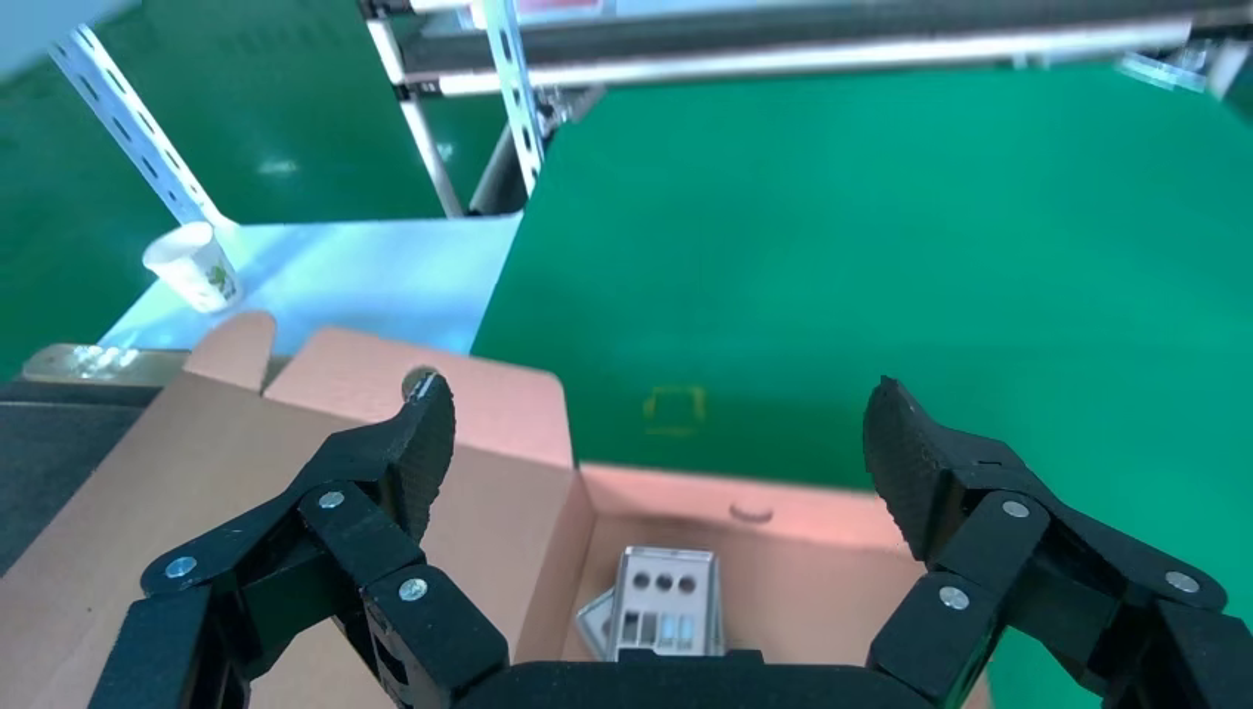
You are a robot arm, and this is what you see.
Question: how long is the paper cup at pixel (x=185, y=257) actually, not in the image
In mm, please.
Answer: 93

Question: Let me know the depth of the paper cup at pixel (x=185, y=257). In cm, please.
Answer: 67.9

